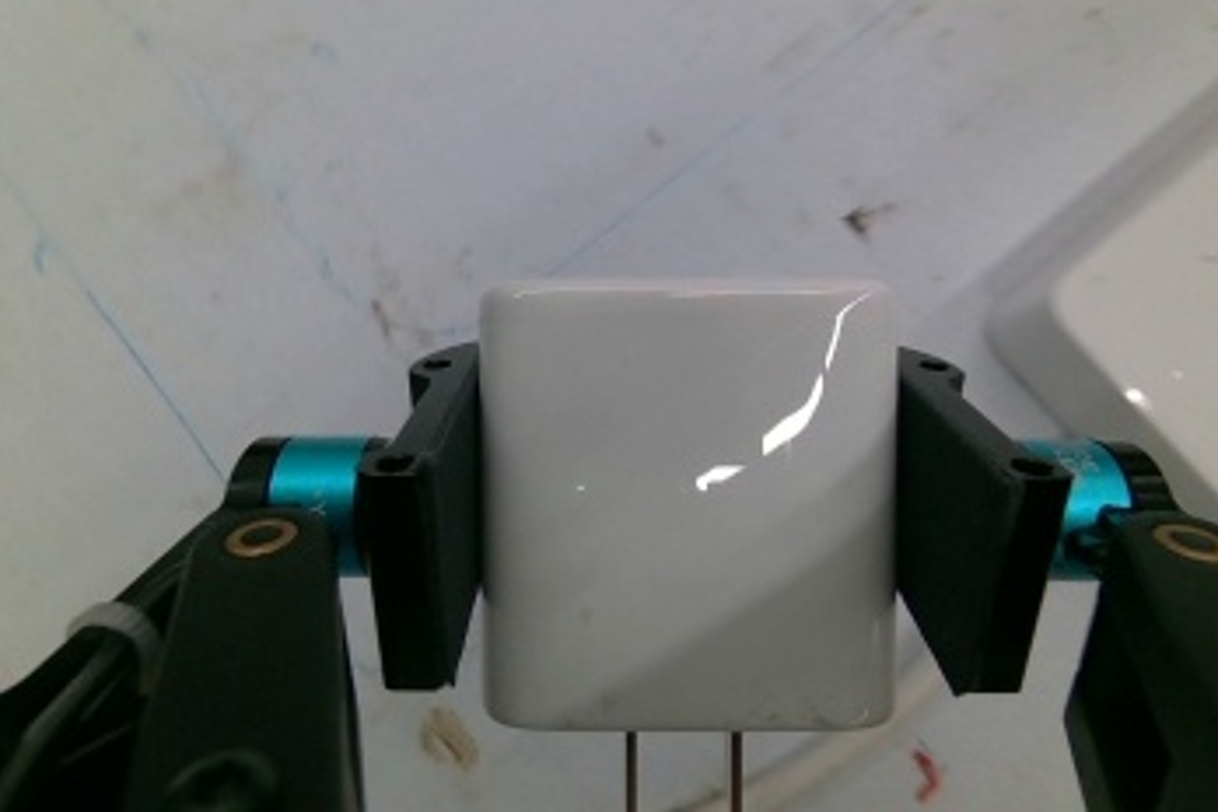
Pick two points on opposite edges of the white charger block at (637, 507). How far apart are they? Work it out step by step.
True size ≈ 4.7 cm
Edge pixels: (486, 509), (889, 504)
Size in pixels = sqrt((889 - 486)^2 + (509 - 504)^2) = 403 px
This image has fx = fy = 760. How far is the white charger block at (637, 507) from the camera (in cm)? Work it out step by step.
Depth = focal length * true size / size in pixels = 760 * 4.7 / 403 = 8.9 cm
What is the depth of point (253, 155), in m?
0.20
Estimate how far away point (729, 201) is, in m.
0.20
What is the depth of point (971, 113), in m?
0.20
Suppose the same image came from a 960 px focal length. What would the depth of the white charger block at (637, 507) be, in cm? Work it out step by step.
Depth = focal length * true size / size in pixels = 960 * 4.7 / 403 = 11.2 cm
